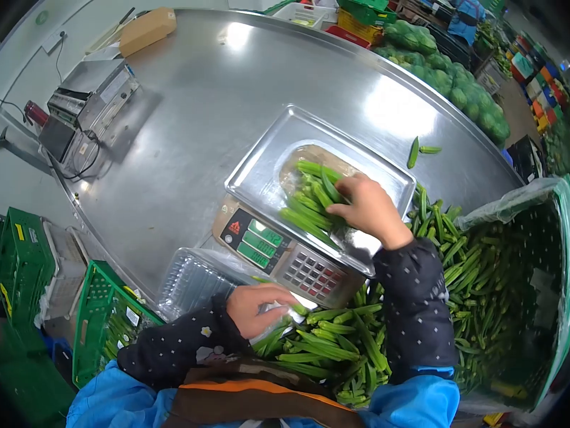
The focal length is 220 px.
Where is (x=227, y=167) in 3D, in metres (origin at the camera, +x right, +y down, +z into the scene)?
(-0.147, -0.117, 0.540)

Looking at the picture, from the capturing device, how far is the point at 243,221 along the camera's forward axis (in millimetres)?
443

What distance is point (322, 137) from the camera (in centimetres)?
44.0

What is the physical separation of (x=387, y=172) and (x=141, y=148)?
0.694 meters

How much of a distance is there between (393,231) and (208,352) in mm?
280

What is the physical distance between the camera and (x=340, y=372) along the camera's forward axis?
385 millimetres

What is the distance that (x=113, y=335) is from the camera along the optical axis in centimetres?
49.0

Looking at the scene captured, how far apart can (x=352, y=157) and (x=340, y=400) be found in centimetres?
58.8

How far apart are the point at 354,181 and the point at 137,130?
69.7 centimetres

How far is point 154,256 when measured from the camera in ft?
1.601

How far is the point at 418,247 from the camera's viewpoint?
23.3 centimetres

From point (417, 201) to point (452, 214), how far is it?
142 millimetres

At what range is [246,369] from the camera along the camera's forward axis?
1.033ft

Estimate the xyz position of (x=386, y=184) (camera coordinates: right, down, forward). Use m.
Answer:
(0.218, -0.062, 0.431)

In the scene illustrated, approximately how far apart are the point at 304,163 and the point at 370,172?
0.150 metres

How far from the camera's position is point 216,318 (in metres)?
0.243

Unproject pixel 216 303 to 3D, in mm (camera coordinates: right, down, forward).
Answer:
(-91, 120, 267)

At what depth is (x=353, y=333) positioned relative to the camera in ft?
1.261
